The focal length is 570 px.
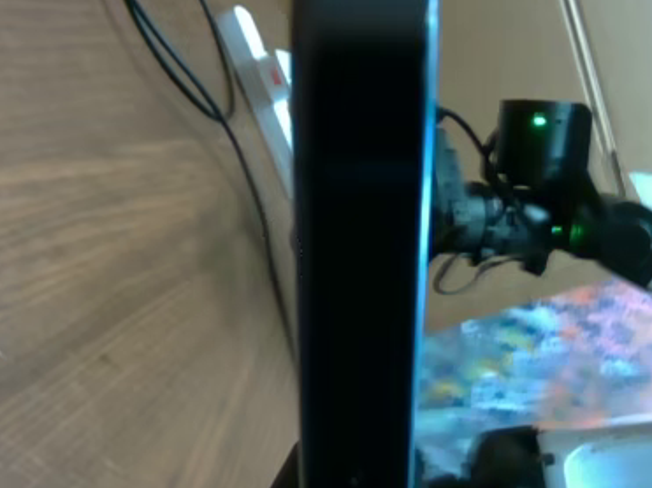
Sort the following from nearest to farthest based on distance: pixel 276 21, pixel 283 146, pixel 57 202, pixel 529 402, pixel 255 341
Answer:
pixel 57 202 < pixel 255 341 < pixel 283 146 < pixel 276 21 < pixel 529 402

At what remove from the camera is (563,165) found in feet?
1.409

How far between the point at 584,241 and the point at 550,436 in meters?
0.185

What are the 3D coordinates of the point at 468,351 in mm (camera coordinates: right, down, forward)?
(278, 211, 1093)

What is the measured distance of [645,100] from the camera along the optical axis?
0.914 m

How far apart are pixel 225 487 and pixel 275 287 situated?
8.02 inches

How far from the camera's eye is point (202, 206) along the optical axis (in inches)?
16.64

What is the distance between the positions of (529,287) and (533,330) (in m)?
0.096

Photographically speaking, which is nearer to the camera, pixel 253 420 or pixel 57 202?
pixel 57 202

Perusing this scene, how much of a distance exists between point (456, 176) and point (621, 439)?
278 millimetres

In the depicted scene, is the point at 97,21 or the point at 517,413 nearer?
the point at 97,21

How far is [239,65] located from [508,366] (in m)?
0.786

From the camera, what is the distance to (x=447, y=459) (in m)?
1.152

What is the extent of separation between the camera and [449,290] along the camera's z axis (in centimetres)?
104.9

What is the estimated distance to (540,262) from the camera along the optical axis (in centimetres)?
45.8

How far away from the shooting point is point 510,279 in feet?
3.379

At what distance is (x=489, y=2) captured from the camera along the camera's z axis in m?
0.909

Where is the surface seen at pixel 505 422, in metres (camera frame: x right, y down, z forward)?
(0.361, 0.359, 1.118)

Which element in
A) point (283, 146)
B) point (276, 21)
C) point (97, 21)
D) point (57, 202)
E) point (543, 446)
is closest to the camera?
point (57, 202)

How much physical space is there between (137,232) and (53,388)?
117 mm

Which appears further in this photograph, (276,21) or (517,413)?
(517,413)

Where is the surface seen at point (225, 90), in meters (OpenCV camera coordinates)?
(-0.093, -0.144, 0.548)

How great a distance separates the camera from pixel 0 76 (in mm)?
268
